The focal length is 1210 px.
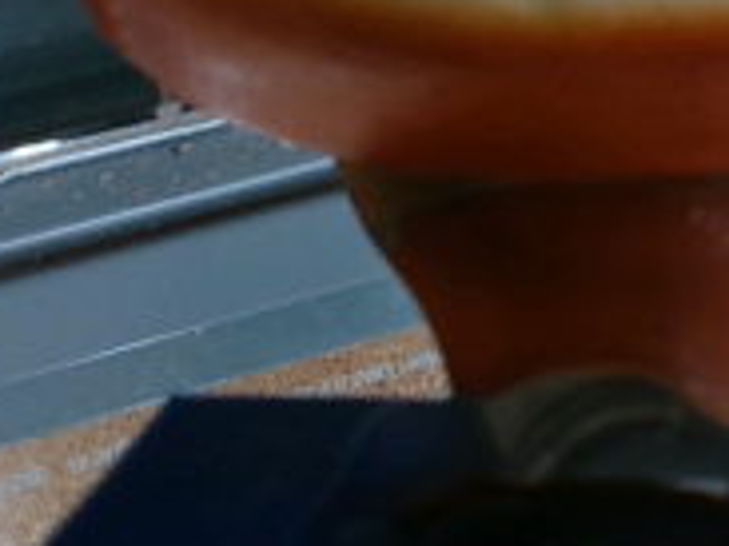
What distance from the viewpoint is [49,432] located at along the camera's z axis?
17.7cm

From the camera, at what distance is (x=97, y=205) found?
159 millimetres

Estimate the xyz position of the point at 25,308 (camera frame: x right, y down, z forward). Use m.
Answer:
(-0.046, 0.005, 0.171)

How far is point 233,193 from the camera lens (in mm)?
164

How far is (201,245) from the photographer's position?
17.2 centimetres

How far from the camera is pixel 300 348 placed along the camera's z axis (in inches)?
7.08

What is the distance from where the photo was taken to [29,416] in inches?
6.91

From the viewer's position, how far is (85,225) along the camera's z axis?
0.161 m

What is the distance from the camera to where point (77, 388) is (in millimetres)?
175

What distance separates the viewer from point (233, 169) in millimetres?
161
